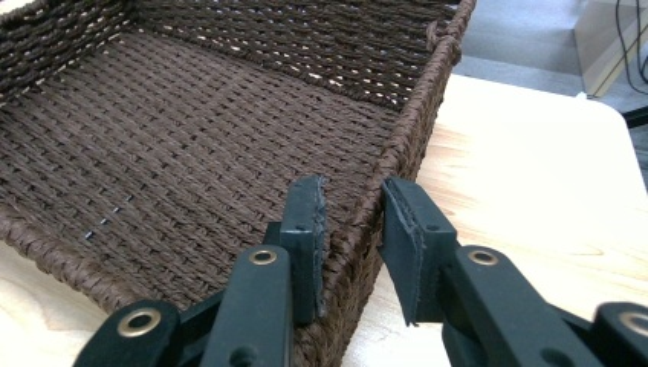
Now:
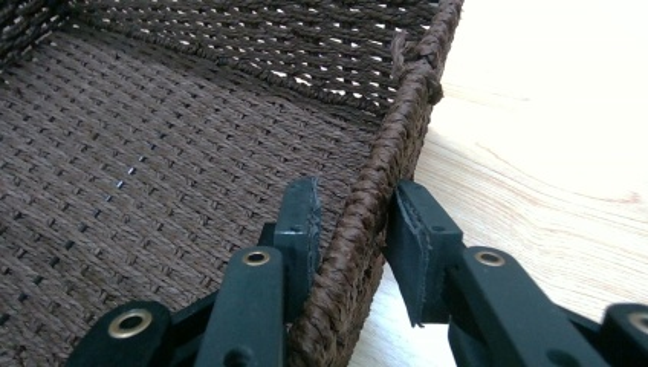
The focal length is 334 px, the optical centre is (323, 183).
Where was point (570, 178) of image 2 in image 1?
hidden
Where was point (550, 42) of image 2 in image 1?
[468, 145]
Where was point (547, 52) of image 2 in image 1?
[466, 157]
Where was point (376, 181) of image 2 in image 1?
moved
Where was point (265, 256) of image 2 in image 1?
on the gripper
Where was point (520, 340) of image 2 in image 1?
on the gripper
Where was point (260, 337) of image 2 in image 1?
on the gripper
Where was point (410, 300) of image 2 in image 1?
on the gripper
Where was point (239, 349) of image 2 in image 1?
on the gripper
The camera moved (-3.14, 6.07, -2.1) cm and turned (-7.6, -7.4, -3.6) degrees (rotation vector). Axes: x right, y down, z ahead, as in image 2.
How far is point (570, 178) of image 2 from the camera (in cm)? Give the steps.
Match in image 1: hidden, so can't triangulate
Estimated depth ≈ 21.3 cm
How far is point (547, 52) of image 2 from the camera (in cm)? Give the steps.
Match in image 1: (466, 157)
Lens distortion: small
Corrected for the turn = (466, 157) rotated by (7.6, 7.4, 3.6) degrees = (527, 120)
Disparity in y = 120 - 52 = 68 px
Pixels from centre = 120 - 183 = -63 px
Depth = (focal length × move down - pixels from centre × move ahead) / disparity = (334 × 6.07 - (-63) × (-2.1)) / 68 = (2027.38 - 132.3) / 68 = 1895.08 / 68 = 27.9 cm
